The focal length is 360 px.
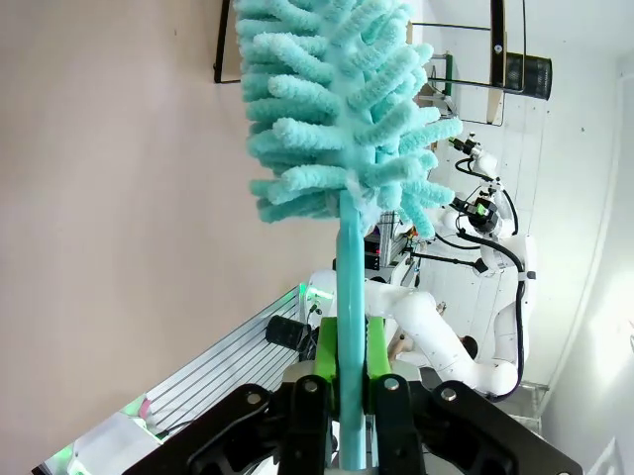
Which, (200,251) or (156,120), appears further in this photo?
(200,251)

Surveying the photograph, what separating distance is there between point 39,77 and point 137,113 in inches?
4.74

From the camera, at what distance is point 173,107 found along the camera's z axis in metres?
0.369

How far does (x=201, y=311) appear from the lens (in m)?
0.486

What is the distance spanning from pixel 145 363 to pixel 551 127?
12.014 ft

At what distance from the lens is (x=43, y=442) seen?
0.836 ft

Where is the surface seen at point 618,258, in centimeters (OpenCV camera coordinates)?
(261.2, 13.1, 233.2)

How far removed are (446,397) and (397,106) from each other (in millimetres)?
91

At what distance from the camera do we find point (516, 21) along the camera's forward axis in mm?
2544

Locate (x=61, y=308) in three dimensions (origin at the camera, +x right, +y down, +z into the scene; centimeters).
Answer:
(-24.8, 6.3, 28.2)

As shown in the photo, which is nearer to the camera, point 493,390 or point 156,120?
point 156,120

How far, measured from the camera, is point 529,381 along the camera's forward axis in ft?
11.377

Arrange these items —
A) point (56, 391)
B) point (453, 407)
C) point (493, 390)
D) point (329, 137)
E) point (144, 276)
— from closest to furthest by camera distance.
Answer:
1. point (453, 407)
2. point (329, 137)
3. point (56, 391)
4. point (144, 276)
5. point (493, 390)

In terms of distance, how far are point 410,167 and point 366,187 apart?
0.71 inches

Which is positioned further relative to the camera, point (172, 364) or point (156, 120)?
point (172, 364)

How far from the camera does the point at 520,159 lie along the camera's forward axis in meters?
3.034

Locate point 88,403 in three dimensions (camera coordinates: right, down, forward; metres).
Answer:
(-0.256, 0.179, 0.316)

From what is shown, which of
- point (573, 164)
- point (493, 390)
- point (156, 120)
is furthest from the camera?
point (573, 164)

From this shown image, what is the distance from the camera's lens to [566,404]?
274.0 cm

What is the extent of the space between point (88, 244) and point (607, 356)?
334.0 cm

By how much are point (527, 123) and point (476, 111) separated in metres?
0.521

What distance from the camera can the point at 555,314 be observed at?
3176 millimetres

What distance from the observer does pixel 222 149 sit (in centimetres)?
46.2
